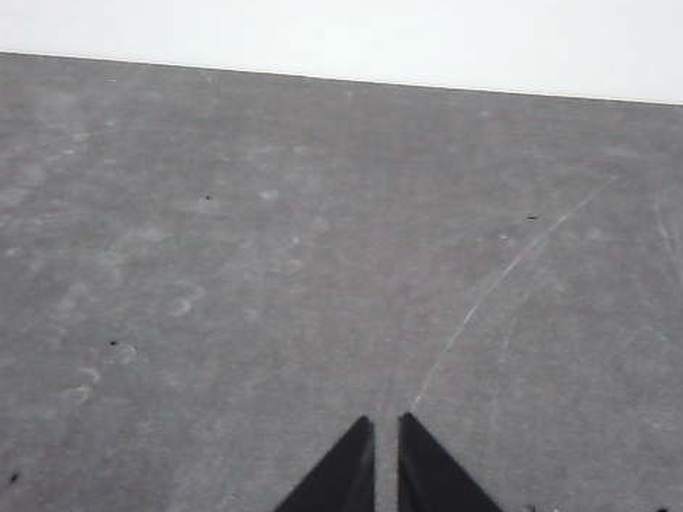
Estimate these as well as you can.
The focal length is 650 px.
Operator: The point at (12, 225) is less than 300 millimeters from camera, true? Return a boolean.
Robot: False
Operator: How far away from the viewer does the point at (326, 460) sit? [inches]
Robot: 4.0 inches.
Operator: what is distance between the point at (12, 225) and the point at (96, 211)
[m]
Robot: 0.048 meters.
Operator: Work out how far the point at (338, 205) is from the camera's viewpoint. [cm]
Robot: 45.9 centimeters.
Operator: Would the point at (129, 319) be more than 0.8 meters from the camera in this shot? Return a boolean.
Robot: False
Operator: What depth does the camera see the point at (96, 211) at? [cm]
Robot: 43.0 centimeters.
